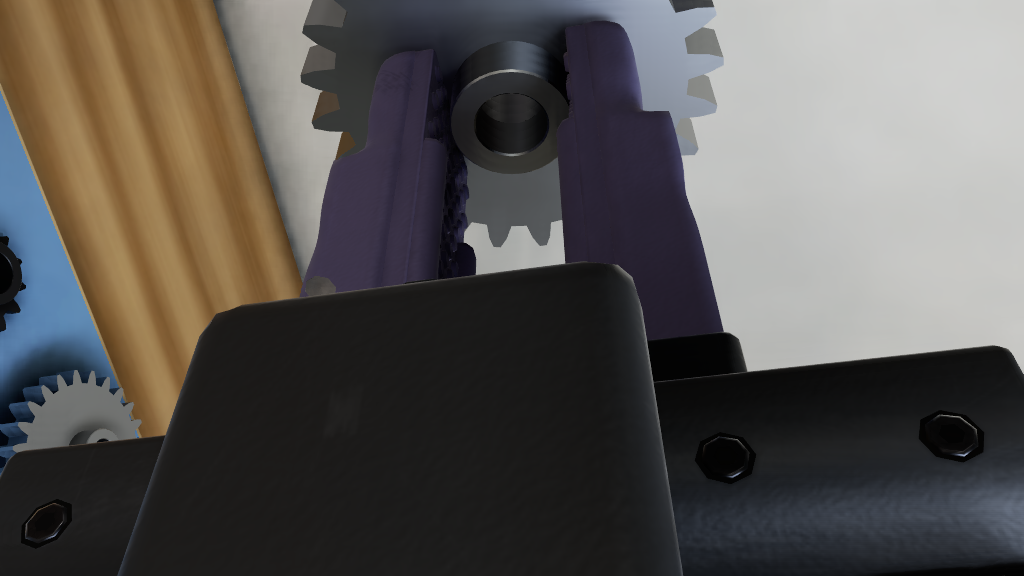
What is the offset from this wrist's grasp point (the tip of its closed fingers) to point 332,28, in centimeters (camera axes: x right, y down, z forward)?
(-3.1, -1.1, -0.9)

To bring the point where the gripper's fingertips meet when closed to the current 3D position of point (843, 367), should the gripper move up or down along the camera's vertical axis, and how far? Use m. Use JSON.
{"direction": "down", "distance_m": 0.041}

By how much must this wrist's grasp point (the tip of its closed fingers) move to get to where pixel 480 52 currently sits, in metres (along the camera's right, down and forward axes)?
(-0.006, -0.007, -0.008)

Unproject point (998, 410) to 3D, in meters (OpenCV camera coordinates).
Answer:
(0.039, 0.010, 0.067)

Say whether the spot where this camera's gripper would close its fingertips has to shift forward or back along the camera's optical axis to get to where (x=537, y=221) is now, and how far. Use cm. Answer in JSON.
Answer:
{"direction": "forward", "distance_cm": 2.2}

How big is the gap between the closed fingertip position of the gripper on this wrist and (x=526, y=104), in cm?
0.8

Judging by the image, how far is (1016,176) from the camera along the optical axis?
0.521 m

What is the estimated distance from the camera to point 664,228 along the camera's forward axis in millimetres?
103

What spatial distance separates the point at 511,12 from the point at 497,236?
0.169 feet

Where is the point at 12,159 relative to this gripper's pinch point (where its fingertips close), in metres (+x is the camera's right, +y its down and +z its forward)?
(-0.232, -0.025, 0.233)

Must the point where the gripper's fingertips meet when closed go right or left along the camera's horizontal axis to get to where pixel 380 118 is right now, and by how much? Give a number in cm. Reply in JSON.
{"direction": "left", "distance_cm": 2.1}

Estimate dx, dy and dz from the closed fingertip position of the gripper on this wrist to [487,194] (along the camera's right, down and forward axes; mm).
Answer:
(-5, 15, 17)

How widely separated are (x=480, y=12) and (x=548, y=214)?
0.155 feet

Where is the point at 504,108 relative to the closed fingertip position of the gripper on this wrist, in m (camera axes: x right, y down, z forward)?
(-0.002, -0.001, 0.008)

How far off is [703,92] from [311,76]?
0.239ft

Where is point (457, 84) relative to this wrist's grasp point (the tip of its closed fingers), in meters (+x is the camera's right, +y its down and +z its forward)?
(-0.010, -0.002, -0.008)

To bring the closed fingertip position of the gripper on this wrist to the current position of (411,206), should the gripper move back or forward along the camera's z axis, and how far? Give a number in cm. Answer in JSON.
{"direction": "back", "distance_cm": 3.9}

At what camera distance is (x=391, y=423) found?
0.050 meters

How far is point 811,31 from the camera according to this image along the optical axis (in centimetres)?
51.8

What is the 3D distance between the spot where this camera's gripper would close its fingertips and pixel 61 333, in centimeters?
33.2
